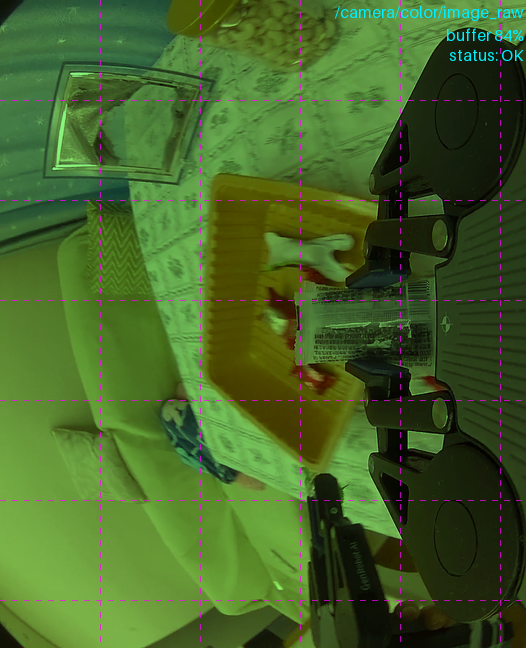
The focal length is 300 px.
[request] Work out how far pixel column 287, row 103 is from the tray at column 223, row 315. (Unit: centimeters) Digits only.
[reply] 25.8
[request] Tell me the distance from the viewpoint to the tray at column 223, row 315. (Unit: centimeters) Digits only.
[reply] 36.5
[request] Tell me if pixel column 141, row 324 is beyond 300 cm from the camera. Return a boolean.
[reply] false
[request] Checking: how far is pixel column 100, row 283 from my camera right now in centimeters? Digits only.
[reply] 102.4
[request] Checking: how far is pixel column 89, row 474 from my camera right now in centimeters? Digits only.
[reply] 116.9
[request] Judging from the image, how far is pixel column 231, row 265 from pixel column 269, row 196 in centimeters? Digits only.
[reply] 9.8
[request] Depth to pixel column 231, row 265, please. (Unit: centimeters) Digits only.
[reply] 33.8
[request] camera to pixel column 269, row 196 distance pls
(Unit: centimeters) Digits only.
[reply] 26.9
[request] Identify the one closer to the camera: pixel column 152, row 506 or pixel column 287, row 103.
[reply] pixel column 287, row 103
